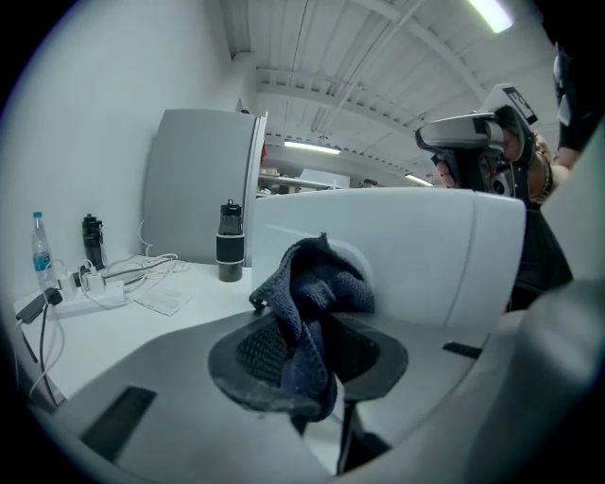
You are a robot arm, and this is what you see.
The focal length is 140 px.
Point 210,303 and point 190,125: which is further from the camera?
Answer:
Point 190,125 is more distant.
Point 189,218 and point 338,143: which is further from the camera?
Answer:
Point 338,143 is more distant.
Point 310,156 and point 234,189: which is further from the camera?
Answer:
Point 310,156 is more distant.
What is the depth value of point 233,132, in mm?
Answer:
It's about 549 mm away.
